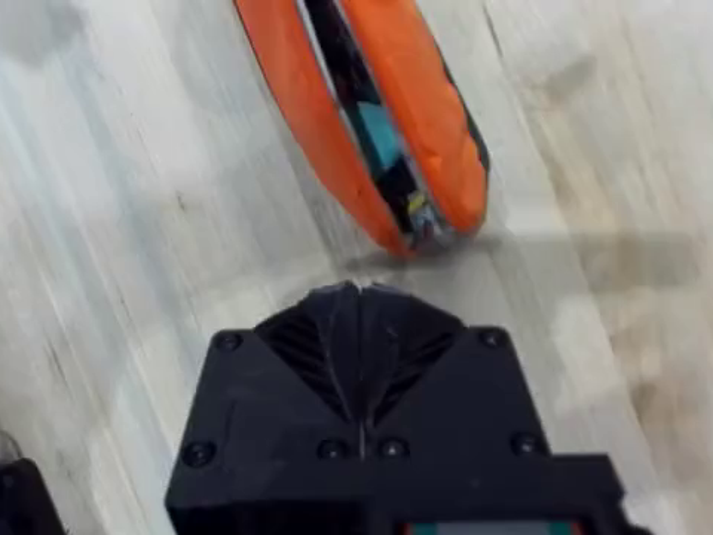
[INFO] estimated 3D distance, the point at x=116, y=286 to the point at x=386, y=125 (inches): 8.6
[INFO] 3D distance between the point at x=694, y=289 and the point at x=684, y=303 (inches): 0.4
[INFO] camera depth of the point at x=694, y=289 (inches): 11.8
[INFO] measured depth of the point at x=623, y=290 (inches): 12.0
